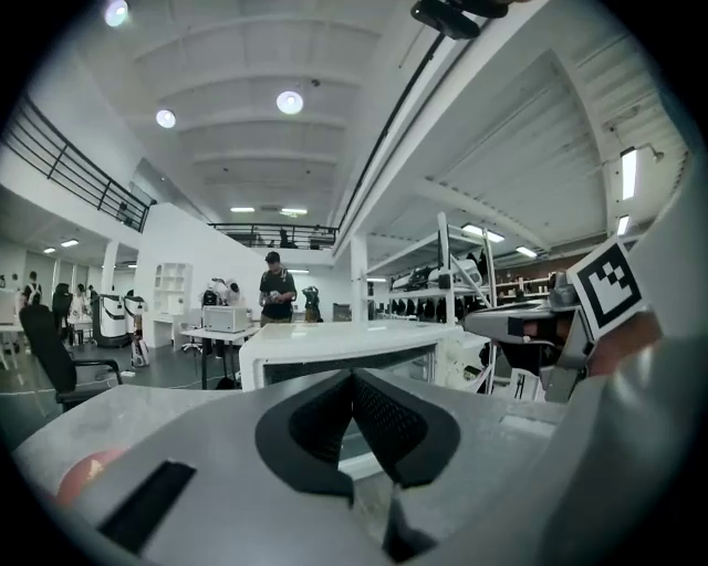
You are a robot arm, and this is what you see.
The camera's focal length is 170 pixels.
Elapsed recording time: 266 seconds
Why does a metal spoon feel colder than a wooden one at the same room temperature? Metal conducts heat away from your hand faster than wood does.
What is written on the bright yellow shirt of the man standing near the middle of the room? The man's shirt is not bright yellow; it is dark.
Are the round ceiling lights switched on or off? The round ceiling lights are switched on.
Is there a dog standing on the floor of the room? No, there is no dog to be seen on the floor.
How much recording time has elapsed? 266 seconds
Tell me how far it is between the point at pixel (331, 345) and the spot at (492, 322). 0.20 m
Is distance camera to the point at pixel (331, 345) smaller than 0.1 m? Reply YES or NO. NO
